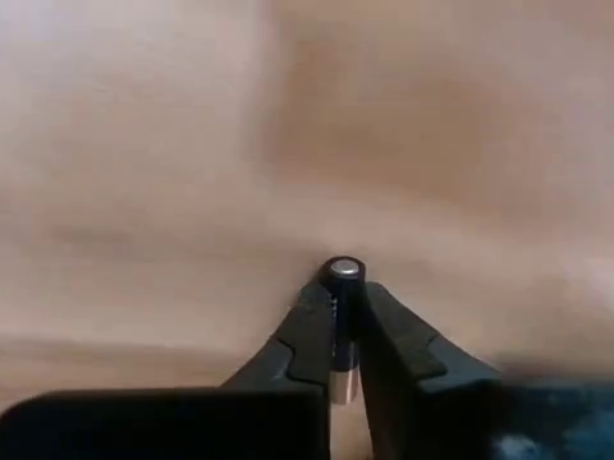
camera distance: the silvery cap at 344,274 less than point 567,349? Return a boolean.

true

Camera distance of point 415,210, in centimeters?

about 10.6 cm

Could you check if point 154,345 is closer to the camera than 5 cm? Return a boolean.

false

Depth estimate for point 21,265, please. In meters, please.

about 0.099 m

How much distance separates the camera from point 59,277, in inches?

about 4.0 in

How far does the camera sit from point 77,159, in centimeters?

about 8.9 cm

